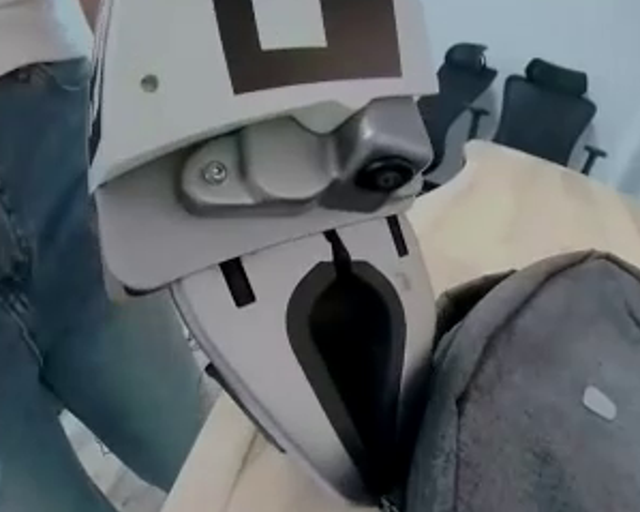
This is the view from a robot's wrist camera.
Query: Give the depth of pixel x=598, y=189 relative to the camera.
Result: 571mm.
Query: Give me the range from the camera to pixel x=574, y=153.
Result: 1460mm.
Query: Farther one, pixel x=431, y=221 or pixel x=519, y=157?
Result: Pixel x=519, y=157.
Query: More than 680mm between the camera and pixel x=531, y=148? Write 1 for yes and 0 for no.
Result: 1
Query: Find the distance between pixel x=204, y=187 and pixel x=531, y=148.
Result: 1894mm.
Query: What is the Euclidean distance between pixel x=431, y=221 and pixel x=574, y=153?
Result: 1713mm.
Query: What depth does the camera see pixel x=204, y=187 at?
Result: 107mm.
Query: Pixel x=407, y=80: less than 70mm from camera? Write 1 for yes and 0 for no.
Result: 0
